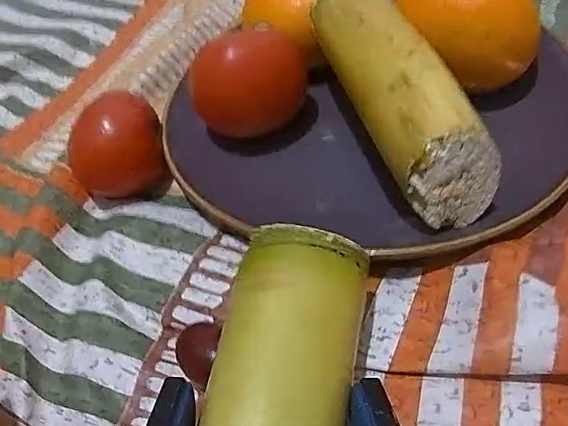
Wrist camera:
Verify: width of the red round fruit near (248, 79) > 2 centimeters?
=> Yes.
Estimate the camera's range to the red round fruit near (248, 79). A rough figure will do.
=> 19 centimeters.
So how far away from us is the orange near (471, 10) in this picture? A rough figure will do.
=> 17 centimeters.
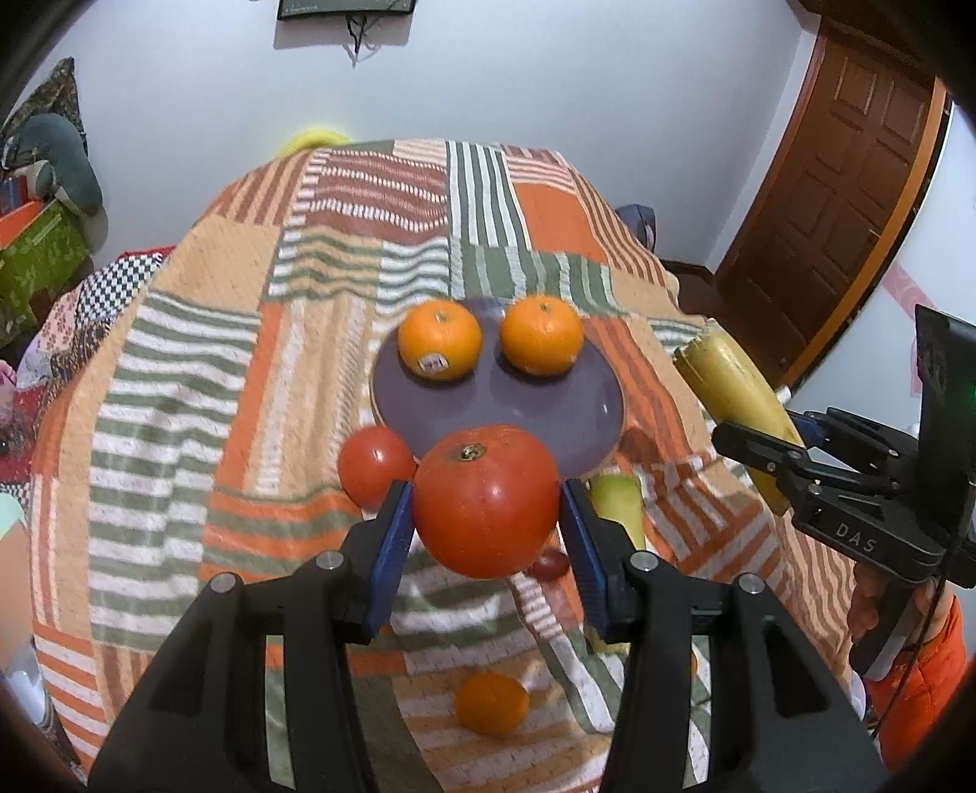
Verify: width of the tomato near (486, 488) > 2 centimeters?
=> Yes.
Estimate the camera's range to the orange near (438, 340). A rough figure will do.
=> 26 centimeters.
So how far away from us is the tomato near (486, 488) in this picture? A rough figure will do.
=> 10 centimeters.
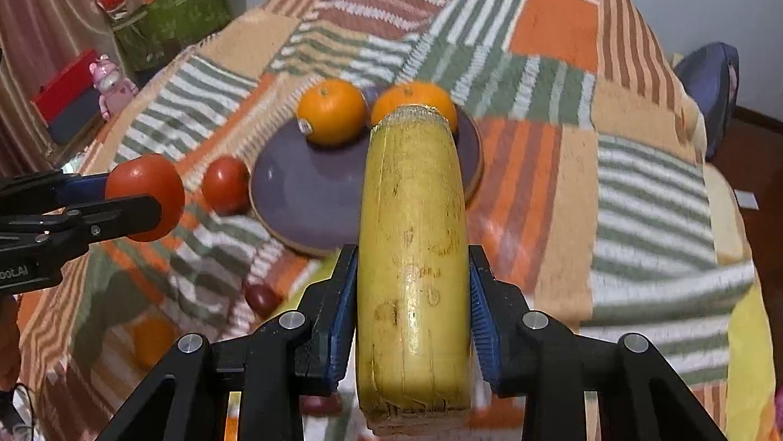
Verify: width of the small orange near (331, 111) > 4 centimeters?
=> Yes.
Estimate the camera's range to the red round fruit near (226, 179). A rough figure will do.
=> 25 centimeters.
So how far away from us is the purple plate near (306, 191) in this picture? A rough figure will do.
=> 27 centimeters.
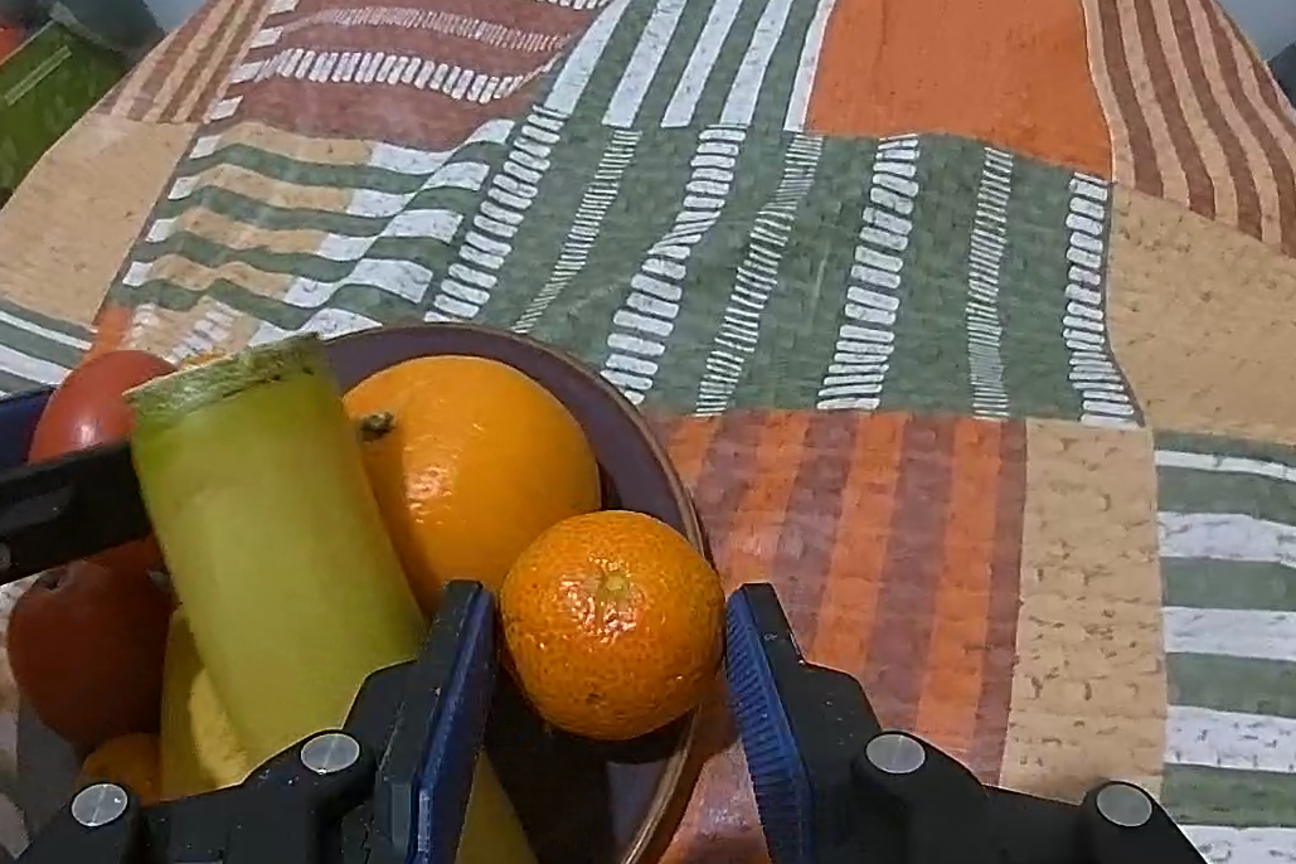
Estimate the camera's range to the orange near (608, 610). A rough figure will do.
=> 11 centimeters.
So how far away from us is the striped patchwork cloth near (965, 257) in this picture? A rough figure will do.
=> 23 centimeters.
